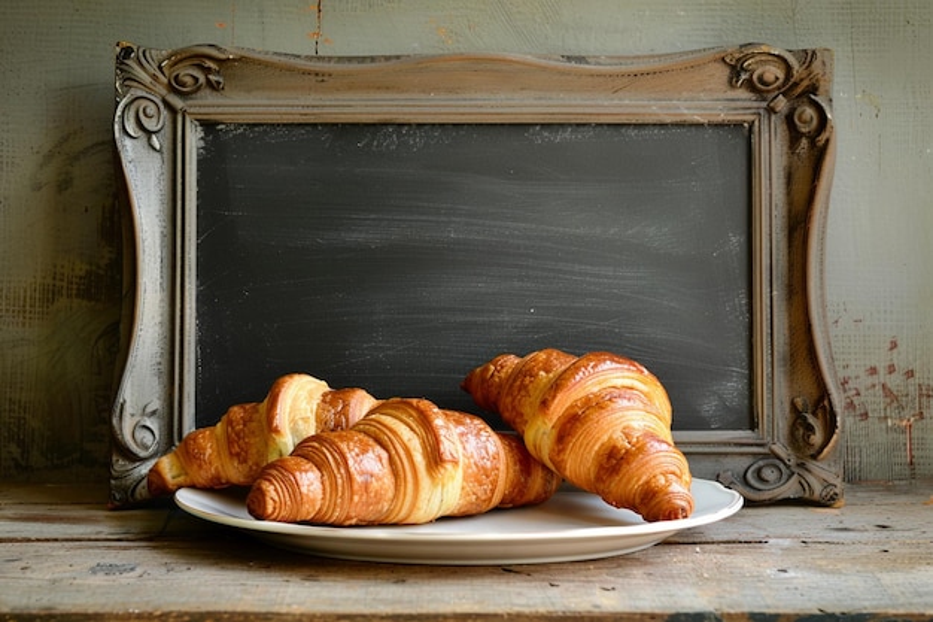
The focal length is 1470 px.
At its longest, the white ceramic plate measures roughly 253 millimetres.
From the viewpoint of this photo, the white ceramic plate is 669 millimetres away.
At its longest, the chalkboard at [480, 240] measures roughly 398 millimetres.
At its longest, the croissant at [401, 470] measures roughly 140 millimetres.
